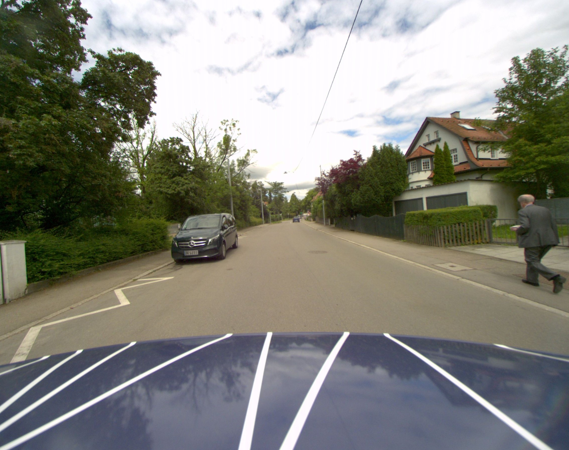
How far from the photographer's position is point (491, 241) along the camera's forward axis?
27.9ft

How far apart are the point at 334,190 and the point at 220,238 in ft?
45.7

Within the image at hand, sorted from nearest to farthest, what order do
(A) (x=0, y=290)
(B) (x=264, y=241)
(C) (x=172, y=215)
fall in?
(A) (x=0, y=290), (B) (x=264, y=241), (C) (x=172, y=215)

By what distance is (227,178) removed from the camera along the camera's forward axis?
3321 centimetres

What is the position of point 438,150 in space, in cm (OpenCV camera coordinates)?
(1283, -623, 1972)

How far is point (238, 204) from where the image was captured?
3542 centimetres

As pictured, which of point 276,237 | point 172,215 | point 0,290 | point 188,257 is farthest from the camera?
point 172,215

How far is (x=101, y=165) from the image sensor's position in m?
9.05

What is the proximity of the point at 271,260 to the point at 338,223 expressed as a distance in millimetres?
17093

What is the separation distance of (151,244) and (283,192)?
54325 mm

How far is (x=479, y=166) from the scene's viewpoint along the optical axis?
768 inches

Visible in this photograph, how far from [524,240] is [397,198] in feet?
44.8

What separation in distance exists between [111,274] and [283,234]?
13839 mm

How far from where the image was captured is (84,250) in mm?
7089

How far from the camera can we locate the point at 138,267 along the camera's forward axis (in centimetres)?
833

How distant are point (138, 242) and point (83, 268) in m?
3.00

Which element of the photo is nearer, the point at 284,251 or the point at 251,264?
the point at 251,264

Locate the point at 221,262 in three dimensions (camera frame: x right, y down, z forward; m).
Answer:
(-2.39, 1.42, 8.51)

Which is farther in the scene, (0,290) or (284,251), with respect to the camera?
(284,251)

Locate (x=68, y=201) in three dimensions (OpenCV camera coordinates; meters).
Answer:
(-8.97, -0.98, 8.82)

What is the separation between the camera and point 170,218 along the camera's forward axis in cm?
2084

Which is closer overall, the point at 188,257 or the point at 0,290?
the point at 0,290

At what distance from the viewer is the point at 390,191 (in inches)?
631
